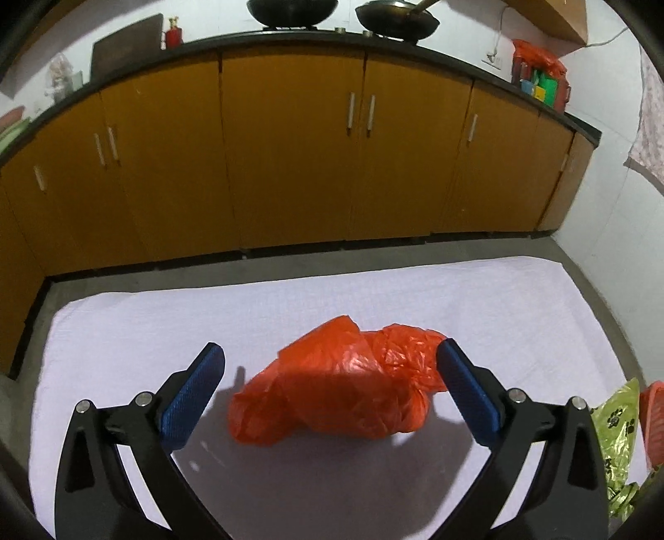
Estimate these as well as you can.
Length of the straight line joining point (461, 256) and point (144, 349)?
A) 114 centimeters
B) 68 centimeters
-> A
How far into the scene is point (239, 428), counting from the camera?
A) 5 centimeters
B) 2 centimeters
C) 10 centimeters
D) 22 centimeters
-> C
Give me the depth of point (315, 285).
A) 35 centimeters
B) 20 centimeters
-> B
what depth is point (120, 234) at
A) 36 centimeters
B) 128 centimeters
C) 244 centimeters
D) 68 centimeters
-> D
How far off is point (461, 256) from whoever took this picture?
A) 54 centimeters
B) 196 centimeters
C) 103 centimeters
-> C
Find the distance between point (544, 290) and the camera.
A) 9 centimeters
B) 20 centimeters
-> B
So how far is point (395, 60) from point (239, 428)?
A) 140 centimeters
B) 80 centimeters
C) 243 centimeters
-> B
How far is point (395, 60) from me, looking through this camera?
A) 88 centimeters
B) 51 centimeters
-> B
